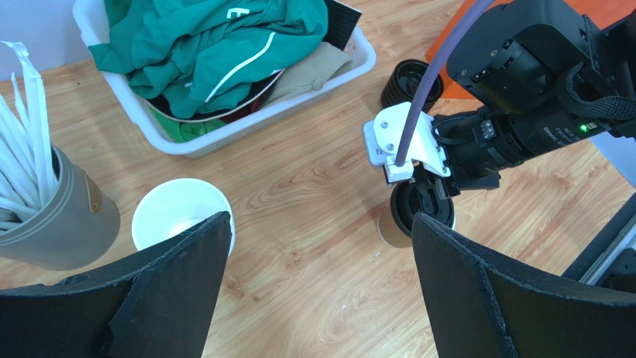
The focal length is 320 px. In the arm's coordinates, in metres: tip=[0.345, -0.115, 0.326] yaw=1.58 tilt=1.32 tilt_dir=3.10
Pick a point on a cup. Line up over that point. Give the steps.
Cup: at (186, 199)
Where the gripper would land: (272, 295)
Error right in the image ≈ -0.100 m
Error up in the image ≈ 0.071 m
Image right, in the arm's axes = (cos(yaw), sin(yaw)) = (cos(1.58), sin(1.58)) = (-0.009, 1.000)
Image up, in the arm's axes = (-sin(yaw), cos(yaw)) = (-1.000, -0.009)
Move = error right × image right + error up × image up = -0.100 × (-0.009, 1.000) + 0.071 × (-1.000, -0.009) = (-0.070, -0.101) m
Target = tip + move = (0.345, -0.115) + (-0.070, -0.101) = (0.275, -0.216) m
Distance to move = √((-0.070)² + (-0.101)²) = 0.123 m
Lined up already (within 0.02 m)? 0.123 ≥ 0.02, so no
